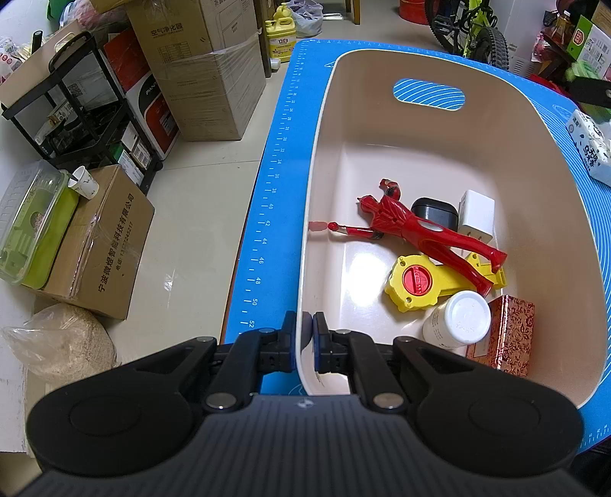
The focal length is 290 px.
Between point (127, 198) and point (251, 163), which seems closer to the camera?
point (127, 198)

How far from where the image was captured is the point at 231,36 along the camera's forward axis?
68.7cm

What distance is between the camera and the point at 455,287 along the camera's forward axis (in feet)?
0.705

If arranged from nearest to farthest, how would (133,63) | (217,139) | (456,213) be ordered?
1. (456,213)
2. (133,63)
3. (217,139)

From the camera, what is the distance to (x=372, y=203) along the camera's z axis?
262mm

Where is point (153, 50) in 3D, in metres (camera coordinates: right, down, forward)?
(-0.463, -0.604, 0.609)

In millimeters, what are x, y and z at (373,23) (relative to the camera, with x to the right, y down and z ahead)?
(456, -1558, 1461)

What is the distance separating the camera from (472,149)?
0.942ft

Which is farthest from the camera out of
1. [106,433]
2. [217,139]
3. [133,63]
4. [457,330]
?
[217,139]

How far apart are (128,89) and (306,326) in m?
0.951

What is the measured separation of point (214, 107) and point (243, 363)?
972 mm

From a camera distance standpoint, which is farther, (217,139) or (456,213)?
(217,139)

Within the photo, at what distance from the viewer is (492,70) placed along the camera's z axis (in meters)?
0.417

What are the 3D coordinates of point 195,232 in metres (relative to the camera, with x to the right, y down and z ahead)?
(-0.342, -0.054, 0.828)

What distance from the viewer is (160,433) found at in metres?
0.044

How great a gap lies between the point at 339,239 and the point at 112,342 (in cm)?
80.1

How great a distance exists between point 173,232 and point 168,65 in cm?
54.0

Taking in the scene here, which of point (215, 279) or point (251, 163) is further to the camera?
point (251, 163)

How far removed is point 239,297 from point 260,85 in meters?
1.100

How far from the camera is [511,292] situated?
0.222 meters

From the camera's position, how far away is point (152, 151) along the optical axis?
89.4 centimetres

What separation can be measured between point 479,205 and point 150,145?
102.4 cm

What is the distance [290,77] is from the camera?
0.394 metres
